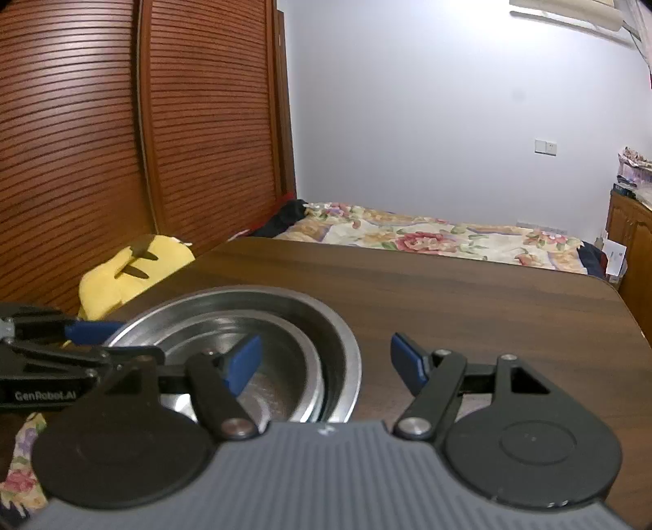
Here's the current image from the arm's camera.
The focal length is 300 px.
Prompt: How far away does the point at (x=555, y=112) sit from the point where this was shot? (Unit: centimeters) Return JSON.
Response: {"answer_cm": 140.7}

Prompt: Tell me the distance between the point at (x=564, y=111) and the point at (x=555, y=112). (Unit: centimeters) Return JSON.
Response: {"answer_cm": 7.8}

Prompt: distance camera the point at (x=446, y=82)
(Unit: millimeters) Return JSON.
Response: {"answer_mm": 1679}

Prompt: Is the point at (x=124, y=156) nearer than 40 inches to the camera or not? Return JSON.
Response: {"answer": true}

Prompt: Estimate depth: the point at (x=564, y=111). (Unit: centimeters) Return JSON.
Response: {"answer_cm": 136.6}

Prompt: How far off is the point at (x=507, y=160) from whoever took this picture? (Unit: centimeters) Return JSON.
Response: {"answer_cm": 172.3}

